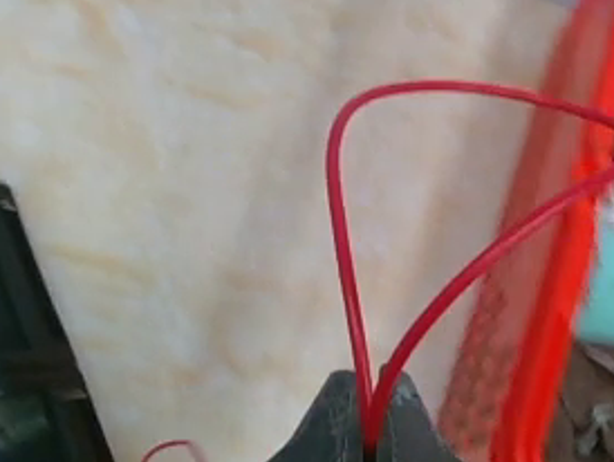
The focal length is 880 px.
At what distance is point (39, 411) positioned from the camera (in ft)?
1.59

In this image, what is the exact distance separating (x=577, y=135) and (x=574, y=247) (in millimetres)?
91

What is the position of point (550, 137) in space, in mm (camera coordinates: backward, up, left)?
(-517, 55, -145)

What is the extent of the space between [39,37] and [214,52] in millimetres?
118

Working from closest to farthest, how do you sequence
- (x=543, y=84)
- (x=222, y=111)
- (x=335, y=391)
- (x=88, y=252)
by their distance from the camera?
(x=335, y=391)
(x=88, y=252)
(x=222, y=111)
(x=543, y=84)

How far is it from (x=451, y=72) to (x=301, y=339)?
0.803 feet

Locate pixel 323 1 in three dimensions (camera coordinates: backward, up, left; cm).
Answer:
(-67.2, 17.3, -1.4)

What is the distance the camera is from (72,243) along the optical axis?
56.2 cm

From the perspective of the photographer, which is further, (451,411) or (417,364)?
(417,364)

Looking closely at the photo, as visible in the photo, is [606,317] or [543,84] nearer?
[606,317]

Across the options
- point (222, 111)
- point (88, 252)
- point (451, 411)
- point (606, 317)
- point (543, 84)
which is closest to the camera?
point (606, 317)

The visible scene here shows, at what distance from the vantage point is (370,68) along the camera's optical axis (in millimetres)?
658

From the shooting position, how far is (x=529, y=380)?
0.33 meters

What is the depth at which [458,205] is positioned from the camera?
0.63 meters

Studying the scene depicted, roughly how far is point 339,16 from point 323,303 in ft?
0.75

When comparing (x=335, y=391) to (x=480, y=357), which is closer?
(x=335, y=391)

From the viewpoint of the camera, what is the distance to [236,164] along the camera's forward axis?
60.6 cm

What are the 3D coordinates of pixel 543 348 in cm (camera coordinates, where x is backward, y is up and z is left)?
(-33.6, -4.6, -9.3)

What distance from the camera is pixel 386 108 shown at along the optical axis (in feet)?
2.12

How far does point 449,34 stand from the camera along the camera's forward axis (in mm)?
683

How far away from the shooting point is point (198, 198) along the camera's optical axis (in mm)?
591

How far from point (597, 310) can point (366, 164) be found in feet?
0.70

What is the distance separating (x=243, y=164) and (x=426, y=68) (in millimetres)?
167
